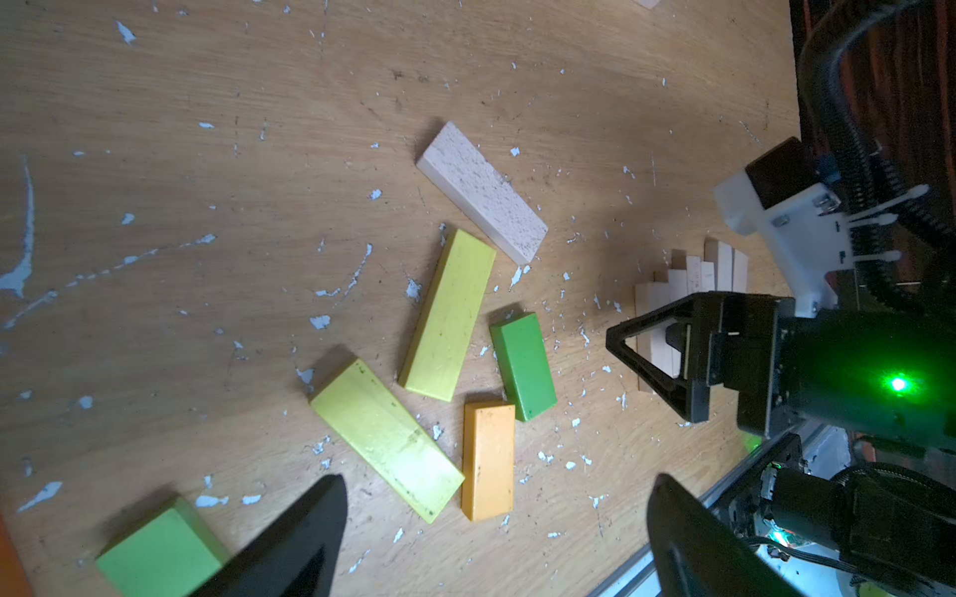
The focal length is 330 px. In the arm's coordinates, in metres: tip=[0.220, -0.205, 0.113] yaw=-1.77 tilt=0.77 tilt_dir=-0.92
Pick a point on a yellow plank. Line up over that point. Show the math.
Yellow plank: pixel (356, 405)
Going straight down, the gripper lands at: (391, 420)
Error right in the picture ≈ -0.017 m
Error up in the picture ≈ 0.009 m
Picture right, in the arm's axes = (cos(yaw), sin(yaw)) = (cos(-1.77), sin(-1.77)) = (-0.198, -0.980)
Picture up, in the arm's axes = (-sin(yaw), cos(yaw)) = (0.980, -0.198)
Move = error right * picture right + error up * picture up = -0.017 * (-0.198, -0.980) + 0.009 * (0.980, -0.198) = (0.012, 0.015) m
New position = tip + move = (0.220, -0.205) + (0.012, 0.015) = (0.232, -0.190) m
Length of the move = sqrt(0.012^2 + 0.015^2) = 0.019 m
Lined up to begin with (within 0.02 m)? 0.019 < 0.02, so yes
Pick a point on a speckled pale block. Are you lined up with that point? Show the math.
Speckled pale block: pixel (453, 164)
Going straight down, the gripper lands at: (391, 420)
Error right in the picture ≈ 0.031 m
Error up in the picture ≈ 0.132 m
Picture right, in the arm's axes = (cos(yaw), sin(yaw)) = (cos(-1.77), sin(-1.77)) = (-0.198, -0.980)
Picture up, in the arm's axes = (-sin(yaw), cos(yaw)) = (0.980, -0.198)
Move = error right * picture right + error up * picture up = 0.031 * (-0.198, -0.980) + 0.132 * (0.980, -0.198) = (0.123, -0.057) m
New position = tip + move = (0.220, -0.205) + (0.123, -0.057) = (0.343, -0.262) m
Length of the move = sqrt(0.123^2 + (-0.057)^2) = 0.136 m
Lined up (within 0.02 m)? 0.136 >= 0.02, so no
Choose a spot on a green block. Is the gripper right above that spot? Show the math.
Green block: pixel (516, 337)
Going straight down, the gripper lands at: (391, 420)
Error right in the picture ≈ 0.077 m
Error up in the picture ≈ 0.039 m
Picture right, in the arm's axes = (cos(yaw), sin(yaw)) = (cos(-1.77), sin(-1.77)) = (-0.198, -0.980)
Picture up, in the arm's axes = (-sin(yaw), cos(yaw)) = (0.980, -0.198)
Move = error right * picture right + error up * picture up = 0.077 * (-0.198, -0.980) + 0.039 * (0.980, -0.198) = (0.023, -0.083) m
New position = tip + move = (0.220, -0.205) + (0.023, -0.083) = (0.243, -0.288) m
Length of the move = sqrt(0.023^2 + (-0.083)^2) = 0.086 m
Lined up (within 0.02 m)? 0.086 >= 0.02, so no
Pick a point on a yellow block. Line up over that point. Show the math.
Yellow block: pixel (456, 291)
Going straight down, the gripper lands at: (391, 420)
Error right in the picture ≈ 0.035 m
Error up in the picture ≈ 0.064 m
Picture right, in the arm's axes = (cos(yaw), sin(yaw)) = (cos(-1.77), sin(-1.77)) = (-0.198, -0.980)
Picture up, in the arm's axes = (-sin(yaw), cos(yaw)) = (0.980, -0.198)
Move = error right * picture right + error up * picture up = 0.035 * (-0.198, -0.980) + 0.064 * (0.980, -0.198) = (0.056, -0.047) m
New position = tip + move = (0.220, -0.205) + (0.056, -0.047) = (0.276, -0.252) m
Length of the move = sqrt(0.056^2 + (-0.047)^2) = 0.073 m
Lined up to begin with (within 0.02 m)? 0.073 >= 0.02, so no
